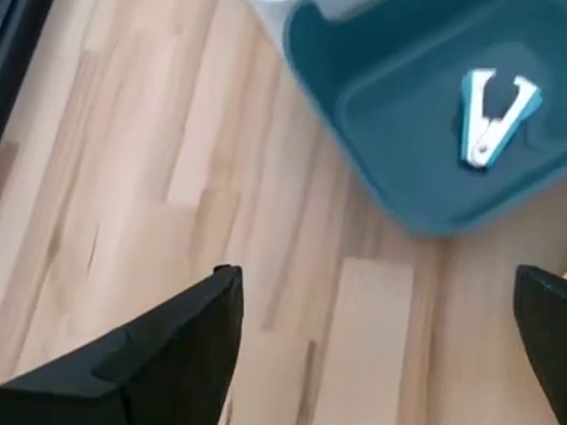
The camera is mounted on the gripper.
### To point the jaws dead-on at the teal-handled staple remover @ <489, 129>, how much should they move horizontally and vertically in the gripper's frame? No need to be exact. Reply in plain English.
The sideways and vertical offset from the gripper's axis to the teal-handled staple remover @ <489, 129> is 8 centimetres to the right and 0 centimetres up.

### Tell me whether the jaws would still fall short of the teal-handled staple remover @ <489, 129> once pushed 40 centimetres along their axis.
no

